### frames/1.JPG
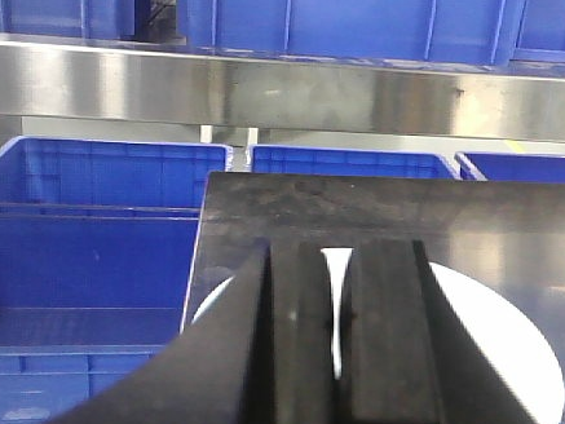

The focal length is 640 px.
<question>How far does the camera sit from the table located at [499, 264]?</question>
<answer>18.2in</answer>
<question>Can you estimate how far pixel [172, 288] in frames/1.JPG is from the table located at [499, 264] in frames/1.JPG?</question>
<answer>28.1in</answer>
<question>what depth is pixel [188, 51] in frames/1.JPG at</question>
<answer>21.3in</answer>
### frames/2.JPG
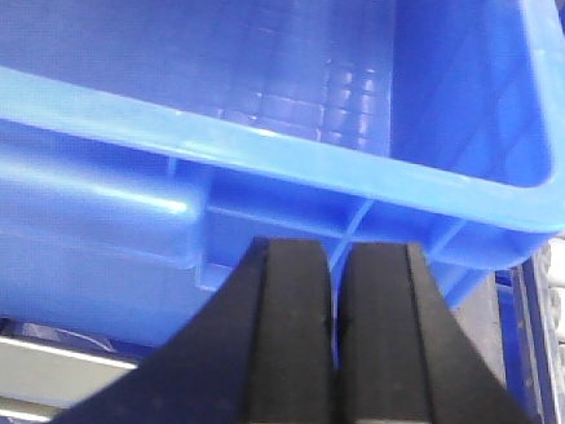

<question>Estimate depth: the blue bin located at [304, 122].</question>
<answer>15.8in</answer>
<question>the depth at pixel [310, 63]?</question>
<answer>17.2in</answer>
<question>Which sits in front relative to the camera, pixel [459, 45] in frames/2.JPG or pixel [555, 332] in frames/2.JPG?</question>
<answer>pixel [459, 45] in frames/2.JPG</answer>
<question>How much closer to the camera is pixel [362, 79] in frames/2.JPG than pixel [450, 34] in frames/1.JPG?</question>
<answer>6.3in</answer>
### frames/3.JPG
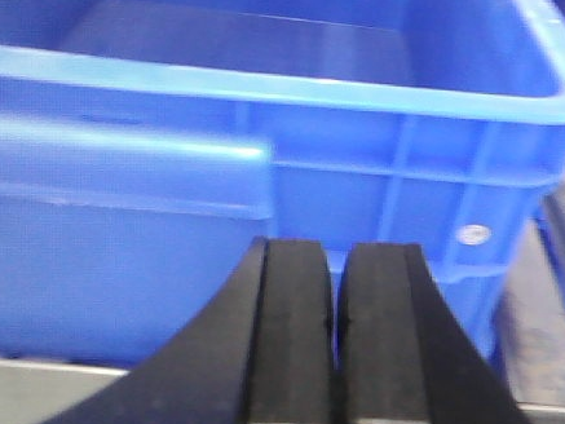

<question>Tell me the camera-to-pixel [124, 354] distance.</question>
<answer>12.1in</answer>
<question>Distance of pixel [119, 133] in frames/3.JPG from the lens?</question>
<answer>8.3in</answer>
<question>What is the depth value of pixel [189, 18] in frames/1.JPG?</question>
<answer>22.6in</answer>
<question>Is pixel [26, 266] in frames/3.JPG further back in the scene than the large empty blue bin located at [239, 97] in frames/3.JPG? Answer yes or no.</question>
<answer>yes</answer>
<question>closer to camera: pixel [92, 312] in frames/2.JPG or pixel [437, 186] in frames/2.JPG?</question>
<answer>pixel [437, 186] in frames/2.JPG</answer>
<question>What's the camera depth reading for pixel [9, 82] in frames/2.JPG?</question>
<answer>6.4in</answer>
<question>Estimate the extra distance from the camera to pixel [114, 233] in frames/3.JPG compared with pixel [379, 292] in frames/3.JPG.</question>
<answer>5.5in</answer>
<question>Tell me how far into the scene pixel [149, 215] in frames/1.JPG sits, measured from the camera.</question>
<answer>41.2in</answer>
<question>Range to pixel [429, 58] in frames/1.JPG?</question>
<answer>23.9in</answer>
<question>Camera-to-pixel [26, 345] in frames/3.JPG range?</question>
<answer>12.1in</answer>
